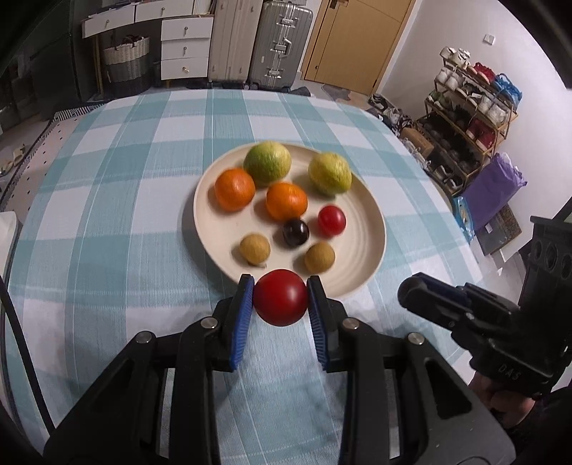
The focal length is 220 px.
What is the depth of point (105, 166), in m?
0.248
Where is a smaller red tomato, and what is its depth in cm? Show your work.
Pixel: (330, 217)
Endpoints: (324, 206), (338, 234)
Apparent size = sqrt((338 - 324)^2 + (234 - 206)^2) = 31 px
Real size ≈ 3.5 cm
Depth = focal length * real size / apparent size = 220 * 3.5 / 31 = 24.8 cm
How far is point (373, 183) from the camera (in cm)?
34.4
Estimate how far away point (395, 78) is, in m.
2.161
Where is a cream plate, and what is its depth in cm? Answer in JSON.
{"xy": [360, 247], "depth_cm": 25.3}
